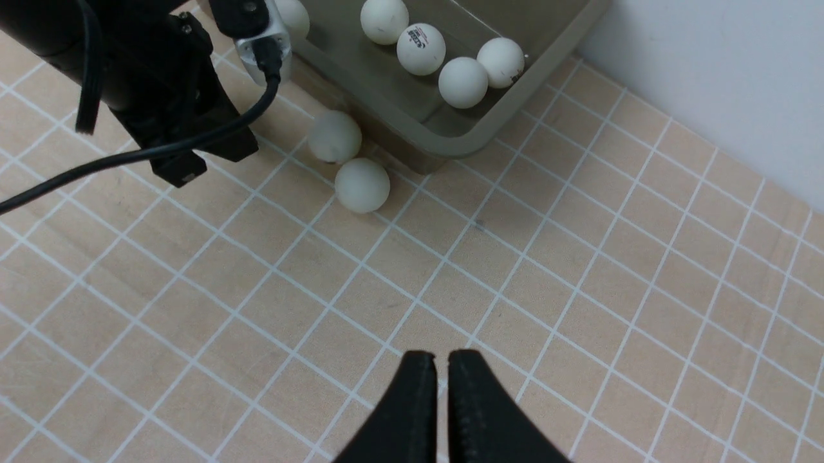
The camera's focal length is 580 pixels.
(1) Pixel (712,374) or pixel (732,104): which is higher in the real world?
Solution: pixel (732,104)
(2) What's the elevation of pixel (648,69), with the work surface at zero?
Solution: 0.026m
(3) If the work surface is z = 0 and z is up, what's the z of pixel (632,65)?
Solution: 0.020m
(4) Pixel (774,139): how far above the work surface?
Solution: 0.035m
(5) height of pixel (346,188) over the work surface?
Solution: 0.022m
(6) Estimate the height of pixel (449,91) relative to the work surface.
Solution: 0.024m
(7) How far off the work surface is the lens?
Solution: 0.395m
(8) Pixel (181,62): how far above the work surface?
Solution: 0.123m
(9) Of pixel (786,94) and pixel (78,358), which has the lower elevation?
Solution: pixel (78,358)
